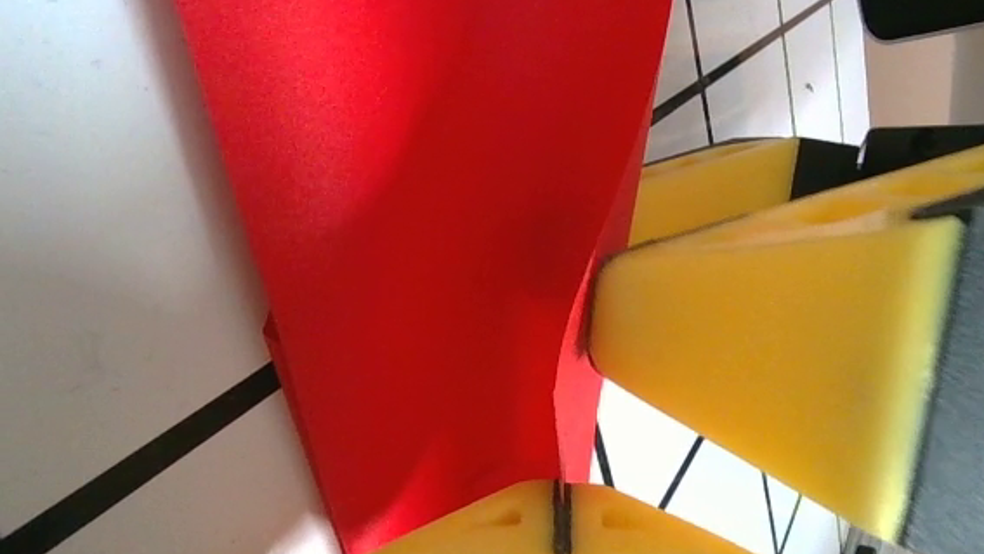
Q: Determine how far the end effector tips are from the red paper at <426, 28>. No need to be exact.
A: 8 cm
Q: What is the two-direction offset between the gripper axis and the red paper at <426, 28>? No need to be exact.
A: left: 2 cm / up: 6 cm
